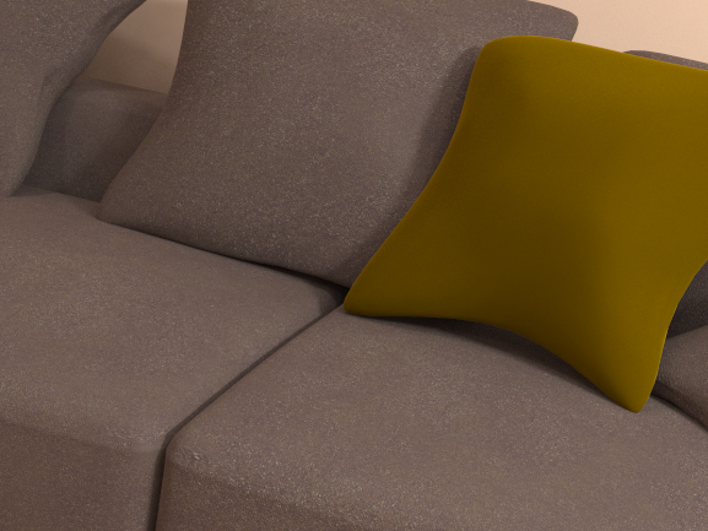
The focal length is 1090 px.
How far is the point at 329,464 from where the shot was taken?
1.23 metres

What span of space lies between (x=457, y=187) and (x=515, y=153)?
0.39 feet

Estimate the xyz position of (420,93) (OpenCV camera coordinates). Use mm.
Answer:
(116, -299, 1890)

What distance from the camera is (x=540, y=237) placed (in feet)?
5.11

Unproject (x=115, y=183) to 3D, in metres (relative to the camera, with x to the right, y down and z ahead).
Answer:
(-0.45, -0.16, 2.08)

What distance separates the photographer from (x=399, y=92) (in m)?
1.88

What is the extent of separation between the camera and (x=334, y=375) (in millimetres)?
1469

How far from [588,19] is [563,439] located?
133 cm

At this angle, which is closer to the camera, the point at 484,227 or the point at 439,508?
the point at 439,508

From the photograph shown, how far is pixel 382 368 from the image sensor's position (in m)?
1.52

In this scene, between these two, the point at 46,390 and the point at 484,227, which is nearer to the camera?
the point at 46,390

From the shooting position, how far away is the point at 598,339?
1.50 meters

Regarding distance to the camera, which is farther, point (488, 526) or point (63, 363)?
point (63, 363)

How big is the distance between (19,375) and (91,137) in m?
1.07

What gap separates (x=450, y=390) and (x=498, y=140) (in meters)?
0.42

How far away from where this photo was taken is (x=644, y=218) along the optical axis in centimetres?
151

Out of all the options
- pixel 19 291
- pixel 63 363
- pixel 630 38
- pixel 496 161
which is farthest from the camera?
pixel 630 38

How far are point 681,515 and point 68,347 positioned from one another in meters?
0.78

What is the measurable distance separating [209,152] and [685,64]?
886 mm

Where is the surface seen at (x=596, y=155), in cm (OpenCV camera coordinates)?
(35, -16, 155)

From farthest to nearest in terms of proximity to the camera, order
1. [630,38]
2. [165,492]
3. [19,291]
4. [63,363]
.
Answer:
1. [630,38]
2. [19,291]
3. [63,363]
4. [165,492]

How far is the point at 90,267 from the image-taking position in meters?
1.69

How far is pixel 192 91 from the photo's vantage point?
79.8 inches
